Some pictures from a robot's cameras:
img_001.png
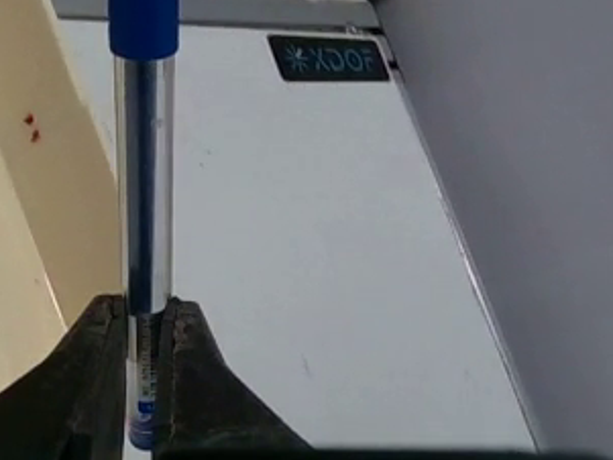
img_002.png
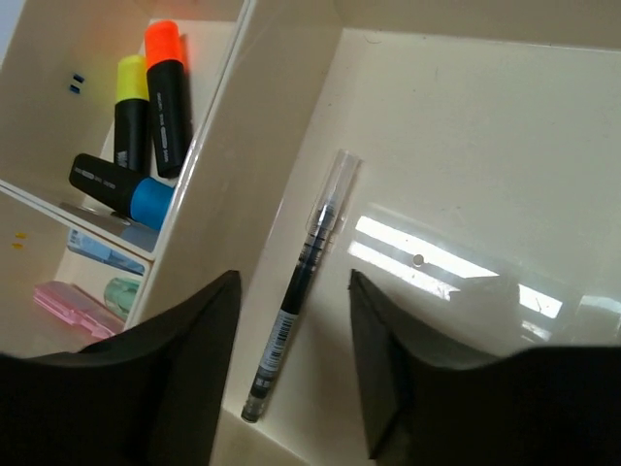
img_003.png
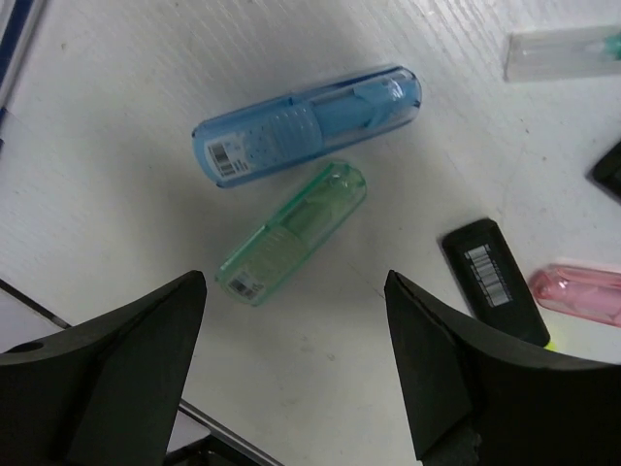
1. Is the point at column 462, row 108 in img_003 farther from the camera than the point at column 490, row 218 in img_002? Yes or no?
No
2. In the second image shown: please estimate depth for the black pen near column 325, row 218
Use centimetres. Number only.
18.9
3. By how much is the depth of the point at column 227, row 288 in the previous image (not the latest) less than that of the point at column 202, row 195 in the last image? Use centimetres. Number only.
4.4
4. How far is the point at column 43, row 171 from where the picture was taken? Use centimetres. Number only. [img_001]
33.5
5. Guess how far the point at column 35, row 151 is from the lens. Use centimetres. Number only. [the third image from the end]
33.7
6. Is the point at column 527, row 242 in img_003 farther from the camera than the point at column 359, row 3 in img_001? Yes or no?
No
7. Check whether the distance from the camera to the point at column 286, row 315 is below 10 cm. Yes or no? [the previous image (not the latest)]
No
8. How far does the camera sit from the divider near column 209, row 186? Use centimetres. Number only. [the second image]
15.5
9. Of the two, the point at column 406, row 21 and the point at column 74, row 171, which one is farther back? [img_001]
point at column 406, row 21
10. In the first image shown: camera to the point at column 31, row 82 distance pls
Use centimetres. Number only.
32.7
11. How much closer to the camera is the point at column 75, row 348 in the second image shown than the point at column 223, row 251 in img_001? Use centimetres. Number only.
21.5
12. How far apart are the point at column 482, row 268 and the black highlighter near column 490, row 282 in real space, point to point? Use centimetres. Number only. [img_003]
0.8
